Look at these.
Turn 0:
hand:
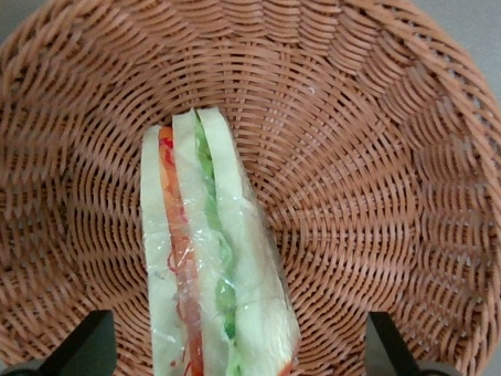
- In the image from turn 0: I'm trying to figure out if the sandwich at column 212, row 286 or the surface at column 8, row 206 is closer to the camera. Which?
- the sandwich at column 212, row 286
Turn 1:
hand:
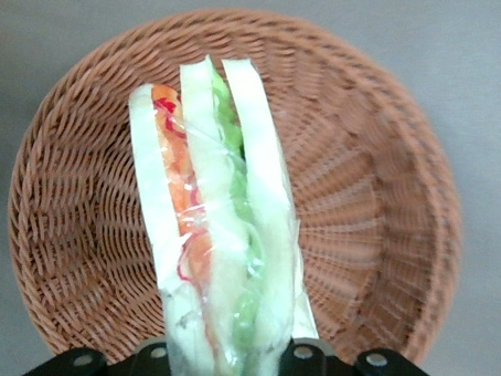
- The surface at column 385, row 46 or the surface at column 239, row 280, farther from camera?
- the surface at column 385, row 46
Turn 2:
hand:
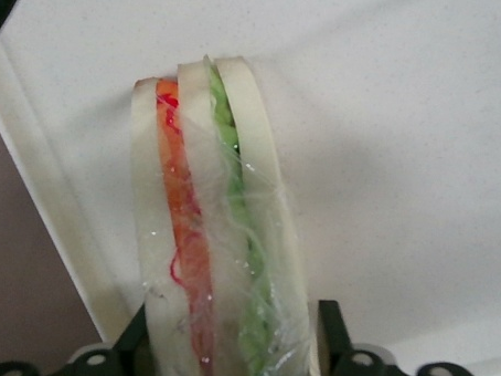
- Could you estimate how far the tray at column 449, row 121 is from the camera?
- ~16.6 cm
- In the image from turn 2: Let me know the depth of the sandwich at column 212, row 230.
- ~12.9 cm
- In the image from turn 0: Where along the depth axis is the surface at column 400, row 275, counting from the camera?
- ~25.2 cm
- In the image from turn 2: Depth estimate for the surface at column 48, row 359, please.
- ~22.9 cm
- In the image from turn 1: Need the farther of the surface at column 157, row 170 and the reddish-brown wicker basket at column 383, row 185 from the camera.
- the reddish-brown wicker basket at column 383, row 185
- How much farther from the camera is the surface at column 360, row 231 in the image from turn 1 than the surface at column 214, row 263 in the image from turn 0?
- 12.0 cm
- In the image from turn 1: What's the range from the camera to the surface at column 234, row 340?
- ~12.4 cm
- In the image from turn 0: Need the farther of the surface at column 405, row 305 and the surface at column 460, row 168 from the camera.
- the surface at column 405, row 305
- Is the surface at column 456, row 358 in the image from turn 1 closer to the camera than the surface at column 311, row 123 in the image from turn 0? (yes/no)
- no
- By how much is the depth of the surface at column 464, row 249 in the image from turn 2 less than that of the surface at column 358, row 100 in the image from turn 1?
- 7.7 cm
